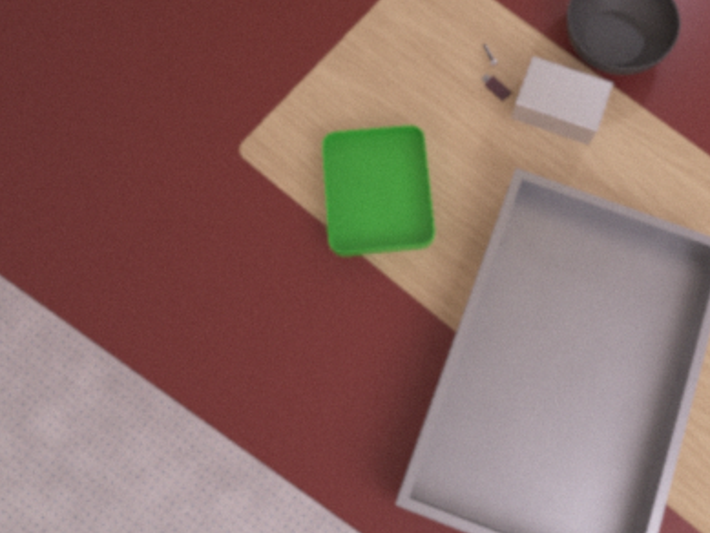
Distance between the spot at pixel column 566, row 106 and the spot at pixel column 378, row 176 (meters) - 0.197 m
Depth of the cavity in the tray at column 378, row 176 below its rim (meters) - 0.014 m
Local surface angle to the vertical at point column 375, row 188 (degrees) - 90 degrees
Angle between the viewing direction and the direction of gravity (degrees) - 13 degrees
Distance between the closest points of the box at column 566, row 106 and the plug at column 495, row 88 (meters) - 0.008 m
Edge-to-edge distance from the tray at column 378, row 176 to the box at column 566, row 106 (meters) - 0.092 m
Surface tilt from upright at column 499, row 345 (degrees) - 90 degrees
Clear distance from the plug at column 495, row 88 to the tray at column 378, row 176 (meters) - 0.086 m
